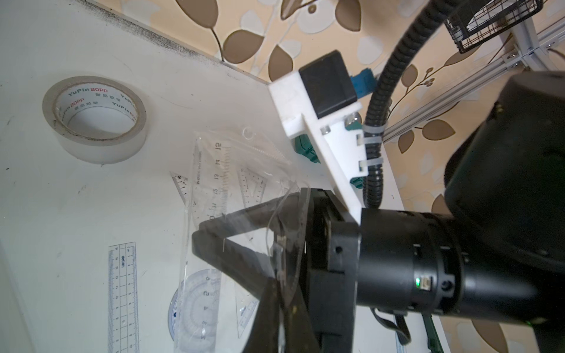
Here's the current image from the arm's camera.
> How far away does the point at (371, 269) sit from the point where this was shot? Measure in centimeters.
It's about 10.6 centimeters away.
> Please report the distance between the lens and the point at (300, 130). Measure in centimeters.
Close to 11.2 centimeters.
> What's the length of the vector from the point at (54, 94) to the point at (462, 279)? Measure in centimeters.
About 40.0 centimeters.
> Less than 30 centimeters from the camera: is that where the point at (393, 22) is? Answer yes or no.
No.
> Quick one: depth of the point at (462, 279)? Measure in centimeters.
Roughly 10.1 centimeters from the viewpoint.
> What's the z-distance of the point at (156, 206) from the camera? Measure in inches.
11.1 inches.
